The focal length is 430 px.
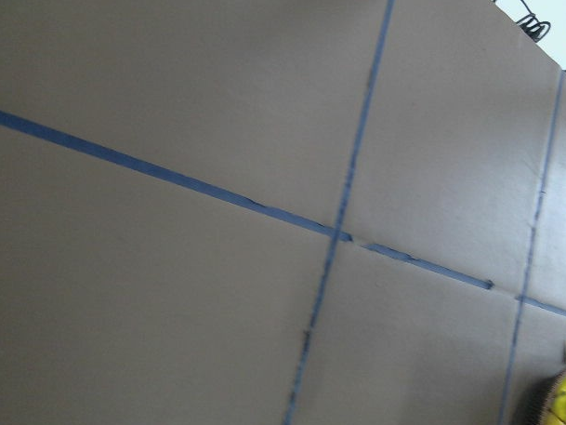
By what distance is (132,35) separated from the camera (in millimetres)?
352

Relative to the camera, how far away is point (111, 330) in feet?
1.12

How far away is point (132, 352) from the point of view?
0.35m

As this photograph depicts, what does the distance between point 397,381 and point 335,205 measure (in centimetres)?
23.2

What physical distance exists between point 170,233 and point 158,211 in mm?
22

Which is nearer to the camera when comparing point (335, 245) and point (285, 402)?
point (285, 402)

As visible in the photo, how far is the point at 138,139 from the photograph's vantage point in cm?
35.3

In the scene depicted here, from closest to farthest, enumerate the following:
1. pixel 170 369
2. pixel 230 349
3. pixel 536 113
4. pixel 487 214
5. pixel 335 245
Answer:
pixel 170 369, pixel 230 349, pixel 335 245, pixel 487 214, pixel 536 113

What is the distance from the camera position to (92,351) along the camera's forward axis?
333 mm

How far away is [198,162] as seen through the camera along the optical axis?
38.1cm

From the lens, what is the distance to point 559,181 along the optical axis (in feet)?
2.40

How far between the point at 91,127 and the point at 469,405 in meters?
0.59

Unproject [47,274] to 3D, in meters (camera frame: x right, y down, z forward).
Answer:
(-0.173, 0.046, 0.317)

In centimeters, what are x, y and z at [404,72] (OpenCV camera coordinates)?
(14.7, -17.0, 52.5)

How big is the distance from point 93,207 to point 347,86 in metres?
0.29

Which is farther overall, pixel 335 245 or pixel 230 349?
pixel 335 245

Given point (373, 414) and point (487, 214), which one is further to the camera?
point (487, 214)

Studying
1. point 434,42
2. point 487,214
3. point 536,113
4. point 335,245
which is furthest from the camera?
point 536,113

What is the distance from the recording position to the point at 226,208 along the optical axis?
1.298 ft

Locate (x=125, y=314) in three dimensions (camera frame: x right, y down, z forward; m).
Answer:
(-0.127, 0.082, 0.346)

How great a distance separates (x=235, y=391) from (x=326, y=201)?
0.682 ft

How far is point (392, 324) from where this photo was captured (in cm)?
51.3

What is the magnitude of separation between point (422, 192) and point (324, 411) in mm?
282
